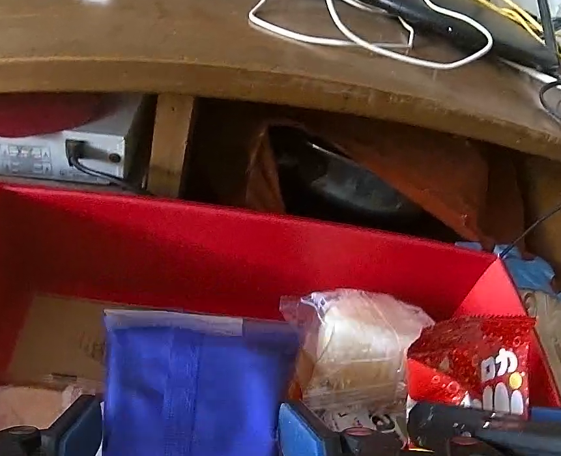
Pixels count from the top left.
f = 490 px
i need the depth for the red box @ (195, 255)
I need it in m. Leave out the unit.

0.245

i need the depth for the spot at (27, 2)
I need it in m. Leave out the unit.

0.272

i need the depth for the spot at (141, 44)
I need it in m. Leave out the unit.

0.228

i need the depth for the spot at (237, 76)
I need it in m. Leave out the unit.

0.226

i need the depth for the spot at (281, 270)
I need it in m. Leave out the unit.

0.256

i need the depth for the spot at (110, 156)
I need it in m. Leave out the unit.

0.280

